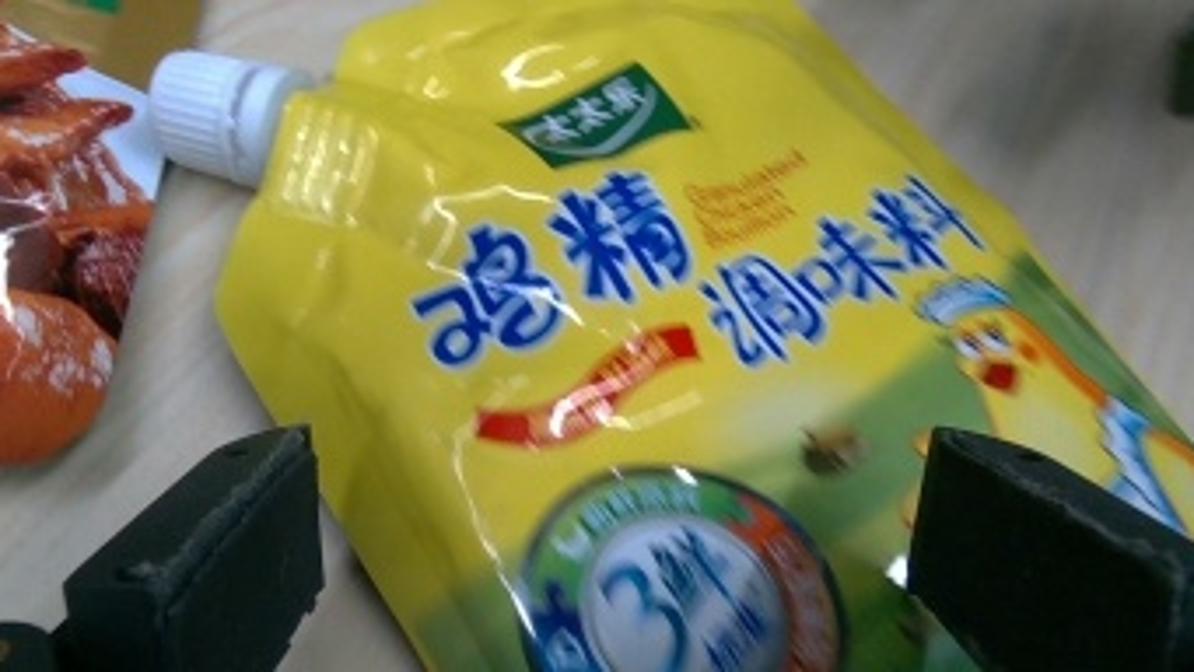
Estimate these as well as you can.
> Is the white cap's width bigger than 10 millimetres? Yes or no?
Yes.
